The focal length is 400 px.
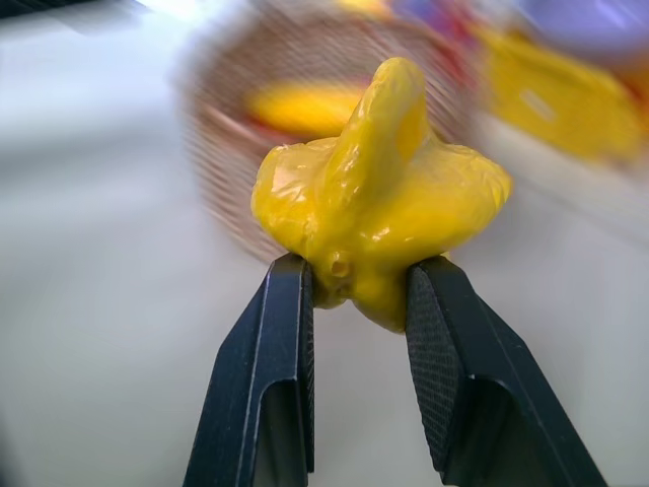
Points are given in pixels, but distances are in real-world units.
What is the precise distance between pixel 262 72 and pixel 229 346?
0.983 ft

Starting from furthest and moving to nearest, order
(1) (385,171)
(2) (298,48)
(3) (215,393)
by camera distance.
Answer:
(2) (298,48), (1) (385,171), (3) (215,393)

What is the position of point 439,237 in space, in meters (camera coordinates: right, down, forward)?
(0.025, -0.001, 0.083)

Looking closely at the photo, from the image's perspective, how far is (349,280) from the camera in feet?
0.28

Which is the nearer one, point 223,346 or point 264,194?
point 223,346

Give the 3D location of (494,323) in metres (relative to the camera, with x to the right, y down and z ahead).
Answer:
(0.029, 0.013, 0.067)

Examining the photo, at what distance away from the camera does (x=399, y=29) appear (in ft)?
1.01

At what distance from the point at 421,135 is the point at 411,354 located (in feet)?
0.16

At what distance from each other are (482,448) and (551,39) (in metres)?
0.38

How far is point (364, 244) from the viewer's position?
0.08 m

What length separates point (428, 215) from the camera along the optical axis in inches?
3.28

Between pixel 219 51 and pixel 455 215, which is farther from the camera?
pixel 219 51

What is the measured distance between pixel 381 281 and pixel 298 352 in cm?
3.0

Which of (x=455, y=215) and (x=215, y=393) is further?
(x=455, y=215)

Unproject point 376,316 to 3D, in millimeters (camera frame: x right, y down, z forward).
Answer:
(13, 16, 90)

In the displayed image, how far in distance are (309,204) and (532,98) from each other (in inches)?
14.35

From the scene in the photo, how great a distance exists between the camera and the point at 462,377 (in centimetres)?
6.0

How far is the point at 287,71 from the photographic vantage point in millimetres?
333

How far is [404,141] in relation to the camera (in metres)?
0.09

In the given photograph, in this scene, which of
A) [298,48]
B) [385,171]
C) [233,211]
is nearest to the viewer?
[385,171]

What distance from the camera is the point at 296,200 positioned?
0.09 metres

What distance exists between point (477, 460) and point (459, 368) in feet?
0.06

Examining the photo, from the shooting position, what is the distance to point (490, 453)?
6.2cm
